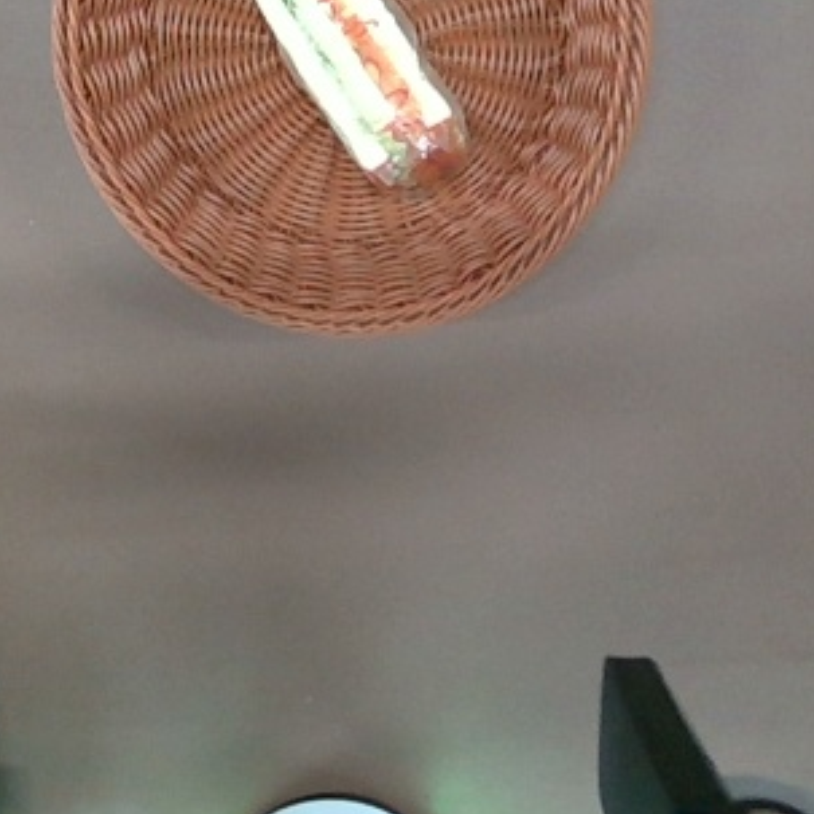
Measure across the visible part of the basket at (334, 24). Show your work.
Physical span ≈ 28.8 cm
Edge pixels: (55, 24), (648, 24)
Span in pixels = 648 − 55 = 593 px
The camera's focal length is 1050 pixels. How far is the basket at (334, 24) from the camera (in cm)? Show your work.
Depth = focal length × physical span / span in pixels = 1050 × 28.8 / 593 = 51.0 cm
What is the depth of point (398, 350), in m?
0.615
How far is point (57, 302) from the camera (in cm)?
61.2
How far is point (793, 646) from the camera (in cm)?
67.2
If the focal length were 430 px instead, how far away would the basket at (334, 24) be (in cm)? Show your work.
Depth = focal length × physical span / span in pixels = 430 × 28.8 / 593 = 20.9 cm
